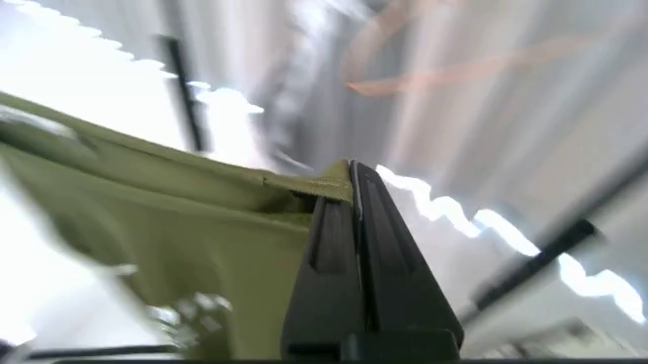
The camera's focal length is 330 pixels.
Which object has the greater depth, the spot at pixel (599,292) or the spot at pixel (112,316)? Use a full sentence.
In this photo, of the spot at pixel (599,292) and the spot at pixel (112,316), the more distant one is the spot at pixel (599,292).
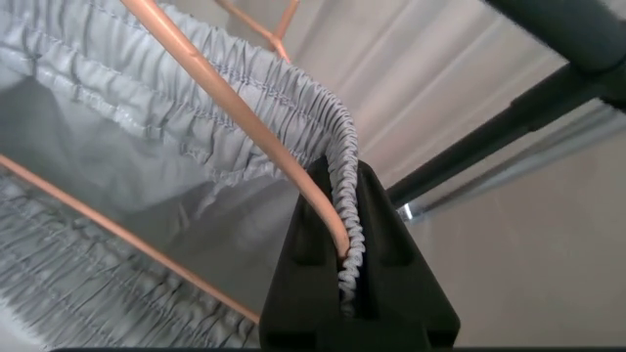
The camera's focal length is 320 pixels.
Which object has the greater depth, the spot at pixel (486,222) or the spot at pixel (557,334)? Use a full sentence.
In this photo, of the spot at pixel (486,222) and the spot at pixel (557,334), the more distant one is the spot at pixel (486,222).
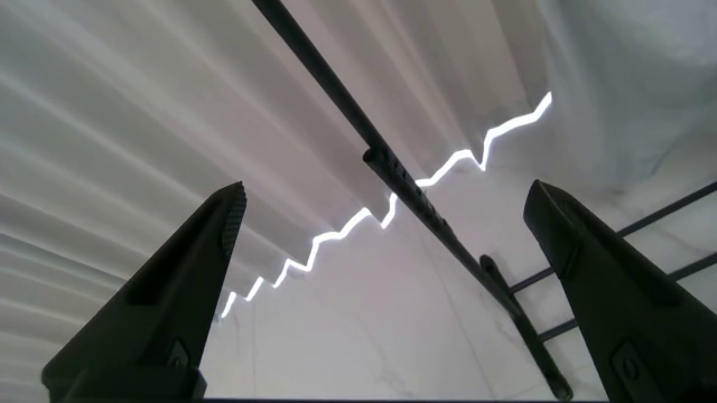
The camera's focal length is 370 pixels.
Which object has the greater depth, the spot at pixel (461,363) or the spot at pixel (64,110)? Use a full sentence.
In this photo, of the spot at pixel (461,363) and the spot at pixel (64,110), the more distant one is the spot at pixel (461,363).
